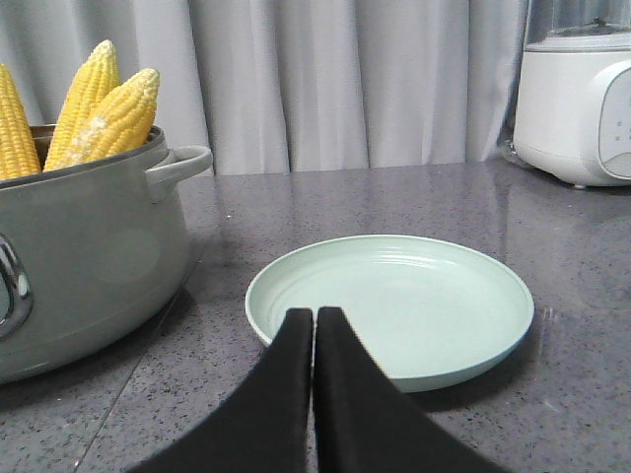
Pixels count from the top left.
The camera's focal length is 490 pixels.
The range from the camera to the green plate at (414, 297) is 37.5 cm.
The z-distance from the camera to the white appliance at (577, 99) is 56.8 cm.
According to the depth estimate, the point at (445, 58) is 72.5 cm from the camera.
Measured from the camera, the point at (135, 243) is 32.7 cm away.
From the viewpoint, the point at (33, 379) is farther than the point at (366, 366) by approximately 23.4 cm.
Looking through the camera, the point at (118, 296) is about 31.8 cm away.
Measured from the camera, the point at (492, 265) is 37.3 cm away.
